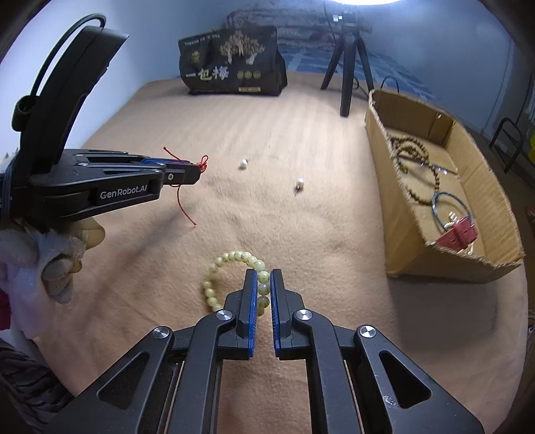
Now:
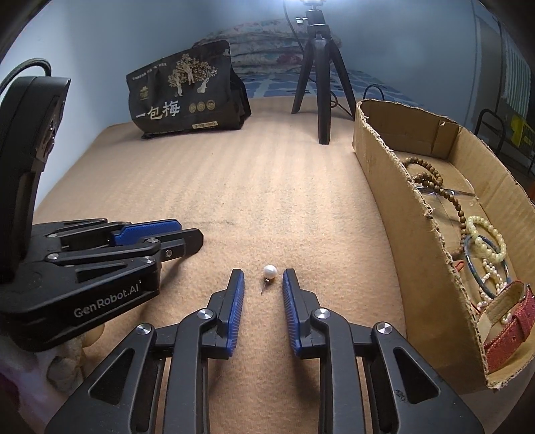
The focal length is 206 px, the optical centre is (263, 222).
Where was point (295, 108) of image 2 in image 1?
[324, 85]
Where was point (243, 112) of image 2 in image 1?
[281, 82]
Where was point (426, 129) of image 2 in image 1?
[424, 118]
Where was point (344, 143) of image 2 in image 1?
[359, 118]
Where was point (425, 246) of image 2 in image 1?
[391, 175]
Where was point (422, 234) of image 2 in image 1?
[390, 168]
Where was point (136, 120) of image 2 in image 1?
[184, 78]
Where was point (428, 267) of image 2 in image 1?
[393, 186]
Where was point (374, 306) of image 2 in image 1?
[364, 215]
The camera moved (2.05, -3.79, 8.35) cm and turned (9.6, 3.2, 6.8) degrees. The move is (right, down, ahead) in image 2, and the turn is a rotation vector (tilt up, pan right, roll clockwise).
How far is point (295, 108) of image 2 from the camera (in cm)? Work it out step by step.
Same point in image 1: (324, 85)
Lens distortion: too large to triangulate
Depth ~ 33.4 cm
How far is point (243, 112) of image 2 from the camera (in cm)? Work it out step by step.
Same point in image 1: (281, 82)
Lens distortion: too large to triangulate
Depth ~ 31.0 cm
